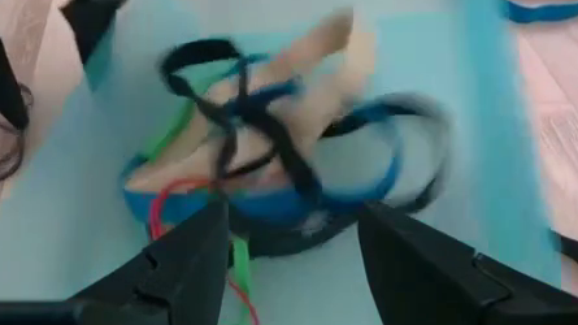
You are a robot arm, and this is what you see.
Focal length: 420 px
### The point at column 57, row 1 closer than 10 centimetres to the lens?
No.

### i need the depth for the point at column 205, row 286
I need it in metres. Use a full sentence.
From the viewpoint of this photo, the point at column 205, row 286 is 0.080 metres away.

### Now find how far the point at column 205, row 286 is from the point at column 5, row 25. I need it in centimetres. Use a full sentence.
The distance separating the point at column 5, row 25 and the point at column 205, row 286 is roughly 30.7 centimetres.

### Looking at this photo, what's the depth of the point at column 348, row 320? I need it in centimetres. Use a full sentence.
The camera is separated from the point at column 348, row 320 by 21.1 centimetres.

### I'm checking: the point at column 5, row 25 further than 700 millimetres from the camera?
No.

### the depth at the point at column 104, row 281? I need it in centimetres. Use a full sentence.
The point at column 104, row 281 has a depth from the camera of 6.3 centimetres.

